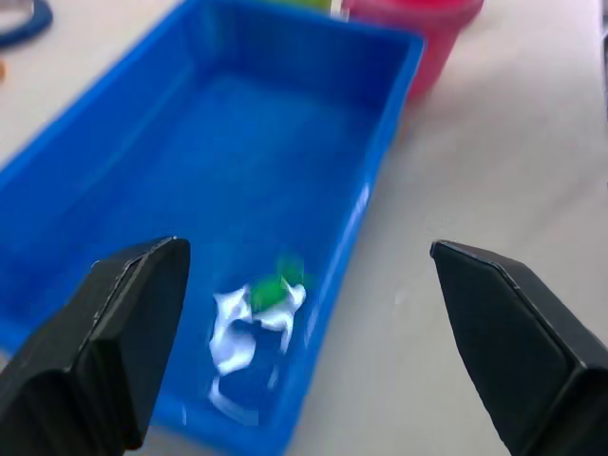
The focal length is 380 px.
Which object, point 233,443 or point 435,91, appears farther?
point 435,91

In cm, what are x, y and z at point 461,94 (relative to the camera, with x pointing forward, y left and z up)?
(31.7, -13.7, 11.5)

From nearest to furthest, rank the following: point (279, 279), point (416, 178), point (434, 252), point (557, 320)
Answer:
point (557, 320), point (434, 252), point (279, 279), point (416, 178)

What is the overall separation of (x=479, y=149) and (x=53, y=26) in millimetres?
427

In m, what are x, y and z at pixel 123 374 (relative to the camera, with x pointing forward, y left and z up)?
(0.057, 0.028, -0.023)

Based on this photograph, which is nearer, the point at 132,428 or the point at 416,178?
the point at 132,428

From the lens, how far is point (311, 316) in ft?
0.502

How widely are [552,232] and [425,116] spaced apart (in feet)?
0.420

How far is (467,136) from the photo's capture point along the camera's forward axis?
293 millimetres

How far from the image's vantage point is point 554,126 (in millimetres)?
302

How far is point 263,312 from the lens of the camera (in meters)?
0.197

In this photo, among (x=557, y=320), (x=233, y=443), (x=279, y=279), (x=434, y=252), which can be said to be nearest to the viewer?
(x=557, y=320)

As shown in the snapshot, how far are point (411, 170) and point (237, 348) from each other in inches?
6.76

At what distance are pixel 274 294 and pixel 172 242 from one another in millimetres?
121

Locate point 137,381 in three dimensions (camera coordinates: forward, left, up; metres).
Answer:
(0.062, 0.028, -0.026)

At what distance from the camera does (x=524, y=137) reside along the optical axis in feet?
0.969

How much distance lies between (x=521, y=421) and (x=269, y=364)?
13.7 cm

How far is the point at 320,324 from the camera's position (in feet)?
0.495

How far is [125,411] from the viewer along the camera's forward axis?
60mm

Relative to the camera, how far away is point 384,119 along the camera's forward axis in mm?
216

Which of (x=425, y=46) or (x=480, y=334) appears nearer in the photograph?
(x=480, y=334)

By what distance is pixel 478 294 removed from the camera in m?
0.076
